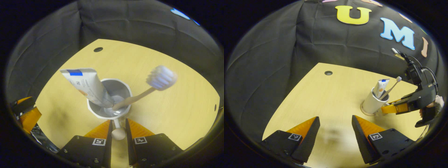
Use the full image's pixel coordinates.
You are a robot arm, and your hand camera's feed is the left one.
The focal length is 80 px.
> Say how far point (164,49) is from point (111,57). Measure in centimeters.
Looks like 34.3 centimeters.
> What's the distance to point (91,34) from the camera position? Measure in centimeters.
The camera is 58.4 centimeters from point (91,34).
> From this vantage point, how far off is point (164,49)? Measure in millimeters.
Point (164,49) sits about 339 millimeters away.
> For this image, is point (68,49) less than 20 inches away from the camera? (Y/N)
N
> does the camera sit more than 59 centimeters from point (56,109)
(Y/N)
N
